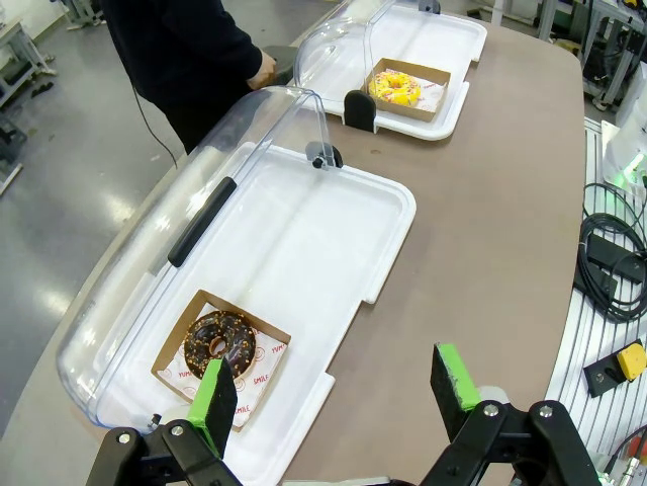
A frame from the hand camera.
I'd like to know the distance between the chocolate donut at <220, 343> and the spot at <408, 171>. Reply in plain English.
The distance from the chocolate donut at <220, 343> to the spot at <408, 171> is 14.6 inches.
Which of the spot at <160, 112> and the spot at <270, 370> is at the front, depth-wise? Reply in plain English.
Weighing the spot at <160, 112> against the spot at <270, 370> for camera distance, the nearer is the spot at <270, 370>.
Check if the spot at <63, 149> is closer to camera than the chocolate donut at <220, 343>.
no
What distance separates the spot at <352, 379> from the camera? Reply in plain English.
In this image, the depth of the spot at <352, 379> is roughly 16.4 inches.
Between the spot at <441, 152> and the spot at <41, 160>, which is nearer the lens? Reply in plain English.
Of the two, the spot at <41, 160> and the spot at <441, 152>, the one nearest the camera is the spot at <441, 152>.
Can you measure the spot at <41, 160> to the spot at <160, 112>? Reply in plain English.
A string stretched from the spot at <41, 160> to the spot at <160, 112> would measure 43.8 inches.
